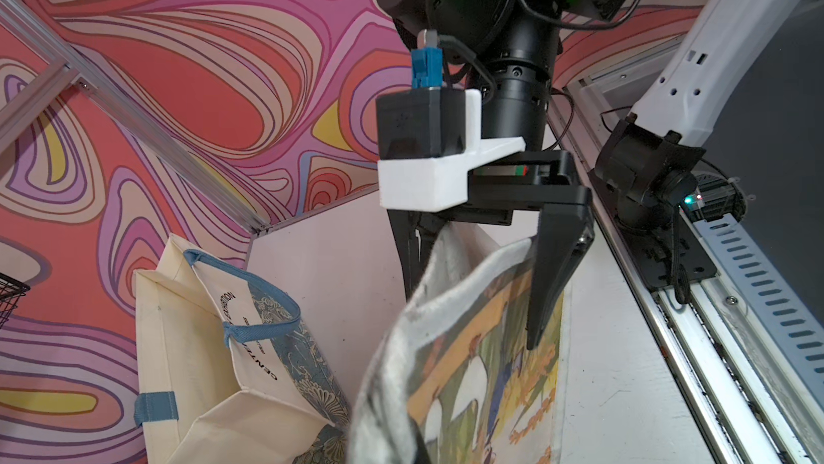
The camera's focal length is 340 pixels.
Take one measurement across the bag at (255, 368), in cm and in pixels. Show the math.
Physical size ≈ 25.9 cm
Endpoints: (138, 370), (328, 368)
Size in pixels = √((328 − 138)² + (370 − 368)²) = 190 px
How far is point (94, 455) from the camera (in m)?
0.491
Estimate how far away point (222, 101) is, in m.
0.652
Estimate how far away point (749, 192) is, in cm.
42.5
